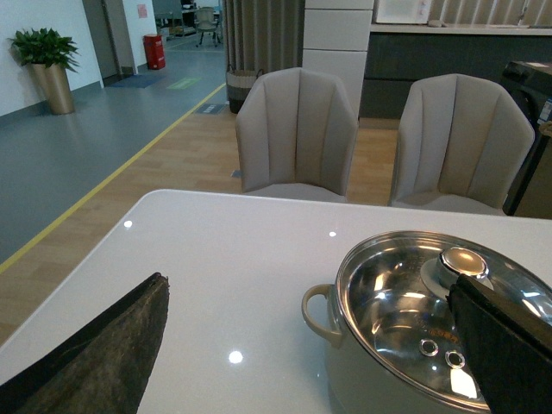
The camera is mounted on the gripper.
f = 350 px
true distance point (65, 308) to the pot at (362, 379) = 47.3 centimeters
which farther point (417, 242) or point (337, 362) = point (417, 242)
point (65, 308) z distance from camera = 54.8 centimeters
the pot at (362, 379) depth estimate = 33.6 centimeters
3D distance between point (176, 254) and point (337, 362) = 40.0 centimeters
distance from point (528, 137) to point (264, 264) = 120.8 centimeters
